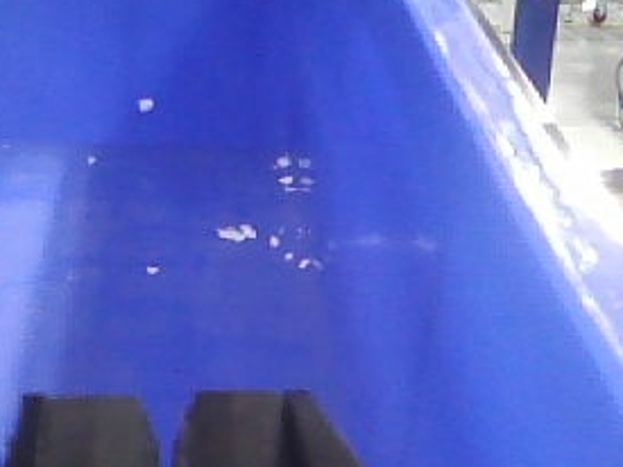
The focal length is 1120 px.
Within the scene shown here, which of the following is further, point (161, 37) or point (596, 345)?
point (161, 37)

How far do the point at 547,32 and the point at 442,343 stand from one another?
0.75 meters

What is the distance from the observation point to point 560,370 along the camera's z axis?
209 millimetres

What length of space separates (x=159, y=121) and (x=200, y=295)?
5.66 inches

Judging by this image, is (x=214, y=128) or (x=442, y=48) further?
(x=214, y=128)

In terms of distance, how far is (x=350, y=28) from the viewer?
1.458 ft

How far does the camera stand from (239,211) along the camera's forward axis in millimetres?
554

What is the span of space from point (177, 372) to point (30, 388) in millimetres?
58

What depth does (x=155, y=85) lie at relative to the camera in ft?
1.94

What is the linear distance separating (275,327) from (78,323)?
8.3cm

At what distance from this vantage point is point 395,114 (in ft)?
1.18

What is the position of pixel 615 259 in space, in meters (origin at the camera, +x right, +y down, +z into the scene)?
(0.055, 0.004, 0.217)

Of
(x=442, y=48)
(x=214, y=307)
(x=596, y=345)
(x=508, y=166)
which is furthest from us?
(x=214, y=307)

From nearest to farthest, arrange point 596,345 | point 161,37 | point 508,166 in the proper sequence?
1. point 596,345
2. point 508,166
3. point 161,37

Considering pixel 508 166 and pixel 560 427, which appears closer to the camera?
pixel 560 427

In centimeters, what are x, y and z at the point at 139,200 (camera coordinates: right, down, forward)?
(-8.5, -1.6, 55.4)

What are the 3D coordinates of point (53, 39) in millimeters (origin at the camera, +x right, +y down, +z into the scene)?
(-135, -102, 573)

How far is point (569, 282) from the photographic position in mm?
210

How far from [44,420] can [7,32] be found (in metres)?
0.50

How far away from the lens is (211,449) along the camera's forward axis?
10.0 centimetres

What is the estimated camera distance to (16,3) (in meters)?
0.56

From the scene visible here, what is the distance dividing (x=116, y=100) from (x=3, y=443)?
24.1cm

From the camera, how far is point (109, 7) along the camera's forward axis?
0.57 m
